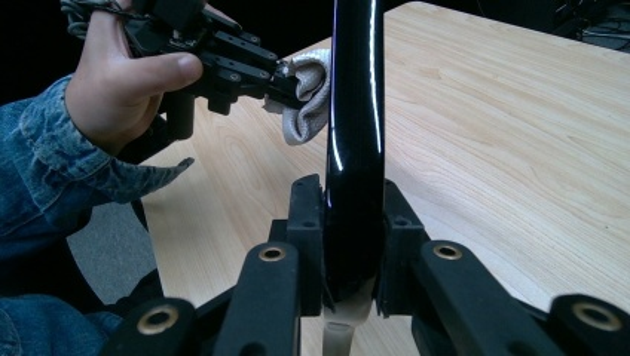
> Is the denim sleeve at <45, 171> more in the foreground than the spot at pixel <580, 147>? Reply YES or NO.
YES
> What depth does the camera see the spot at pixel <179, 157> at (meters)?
0.431
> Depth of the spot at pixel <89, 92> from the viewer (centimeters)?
21.4
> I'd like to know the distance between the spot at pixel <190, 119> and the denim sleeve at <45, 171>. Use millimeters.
114
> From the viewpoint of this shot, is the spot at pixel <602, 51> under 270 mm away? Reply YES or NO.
NO
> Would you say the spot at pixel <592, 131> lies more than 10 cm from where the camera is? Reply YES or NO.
YES
